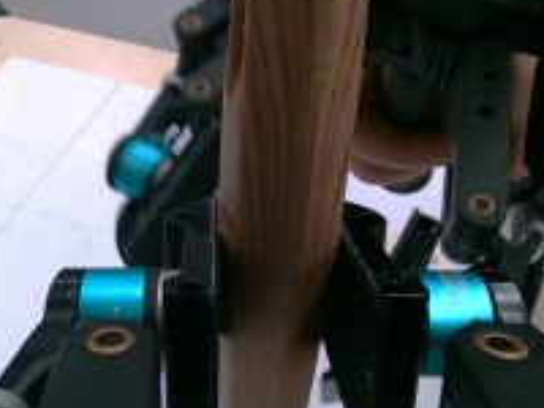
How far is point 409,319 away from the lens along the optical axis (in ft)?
0.264

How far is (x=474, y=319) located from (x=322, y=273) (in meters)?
0.024

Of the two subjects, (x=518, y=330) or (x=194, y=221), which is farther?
(x=194, y=221)

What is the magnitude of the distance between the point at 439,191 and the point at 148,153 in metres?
0.432

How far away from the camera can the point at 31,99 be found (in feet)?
1.840

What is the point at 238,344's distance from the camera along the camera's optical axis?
0.100m

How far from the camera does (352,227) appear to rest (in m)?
0.099

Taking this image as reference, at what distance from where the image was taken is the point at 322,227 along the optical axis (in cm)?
8.9

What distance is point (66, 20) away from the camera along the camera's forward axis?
1.843m

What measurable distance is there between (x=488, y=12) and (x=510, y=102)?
0.081 feet

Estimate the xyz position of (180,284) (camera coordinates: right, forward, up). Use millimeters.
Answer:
(-12, 79, -11)

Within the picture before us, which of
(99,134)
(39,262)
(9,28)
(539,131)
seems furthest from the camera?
(9,28)

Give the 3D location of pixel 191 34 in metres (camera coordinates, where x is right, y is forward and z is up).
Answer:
(-0.022, 0.161, 0.046)

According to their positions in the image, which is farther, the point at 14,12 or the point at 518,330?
the point at 14,12

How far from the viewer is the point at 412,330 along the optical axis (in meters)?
0.081

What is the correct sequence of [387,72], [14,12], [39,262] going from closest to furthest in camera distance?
[387,72] < [39,262] < [14,12]

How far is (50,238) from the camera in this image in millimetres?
443

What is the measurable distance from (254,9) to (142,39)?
185.2cm

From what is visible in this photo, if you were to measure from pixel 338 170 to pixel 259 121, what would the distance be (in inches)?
0.55

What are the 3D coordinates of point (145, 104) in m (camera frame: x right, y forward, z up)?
(-0.125, 0.574, 0.097)

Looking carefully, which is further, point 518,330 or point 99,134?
point 99,134

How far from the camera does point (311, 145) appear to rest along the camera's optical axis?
0.264 feet

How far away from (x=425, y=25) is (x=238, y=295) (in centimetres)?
9.4
